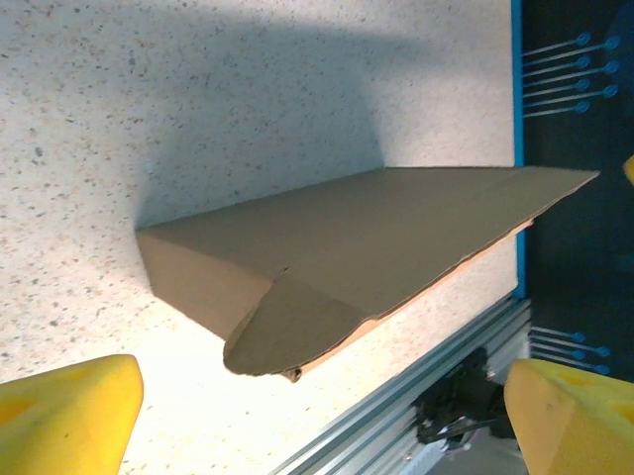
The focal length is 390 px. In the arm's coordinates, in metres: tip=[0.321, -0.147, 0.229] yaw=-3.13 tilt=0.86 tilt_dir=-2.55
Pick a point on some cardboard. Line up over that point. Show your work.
Cardboard: at (293, 272)
Where the gripper would land: (93, 279)
Offset right in the image ≈ 0.036 m
Offset up in the image ≈ 0.018 m
Image right, in the arm's axes = (cos(yaw), sin(yaw)) = (cos(-3.13), sin(-3.13)) = (-1.000, -0.012)
Image up, in the arm's axes = (-sin(yaw), cos(yaw)) = (0.012, -1.000)
Move = offset right × image right + offset up × image up = 0.036 × (-1.000, -0.012) + 0.018 × (0.012, -1.000) = (-0.036, -0.018) m
New position = tip + move = (0.321, -0.147) + (-0.036, -0.018) = (0.285, -0.165) m
Distance to move = √((-0.036)² + (-0.018)²) = 0.040 m
Already lined up (within 0.02 m)? 0.040 ≥ 0.02, so no
